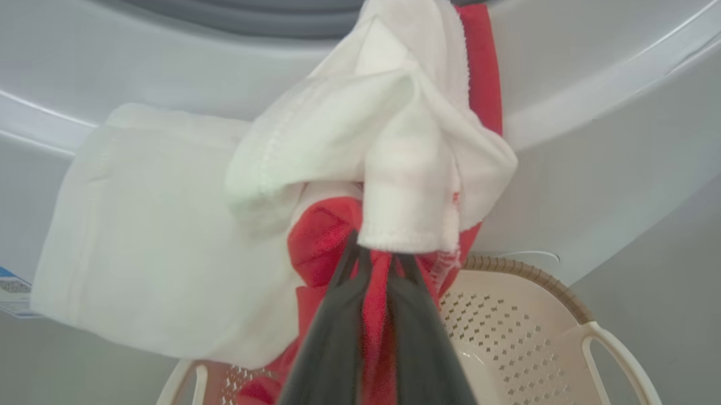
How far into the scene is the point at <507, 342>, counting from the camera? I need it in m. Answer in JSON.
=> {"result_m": 0.283}
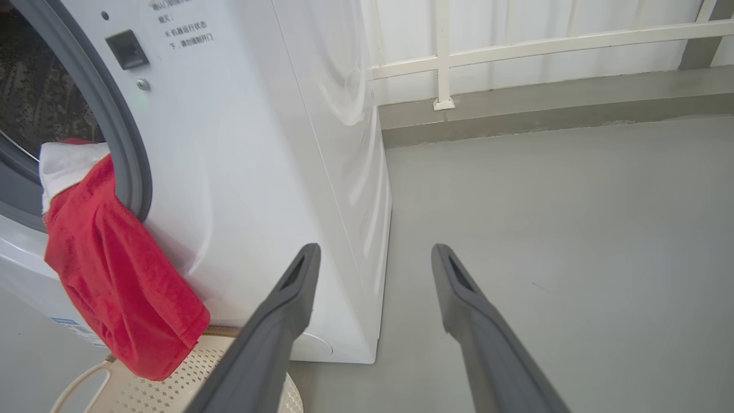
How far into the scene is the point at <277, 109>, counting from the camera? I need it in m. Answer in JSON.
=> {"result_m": 0.189}
